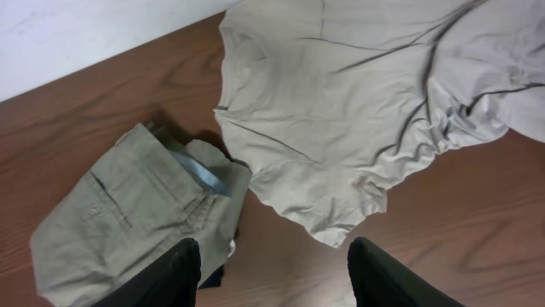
Relative to the gripper, the smaller khaki-tan garment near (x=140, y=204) is on the left.
For the fingertips to be even with the smaller khaki-tan garment, the arm must advance 25 centimetres.
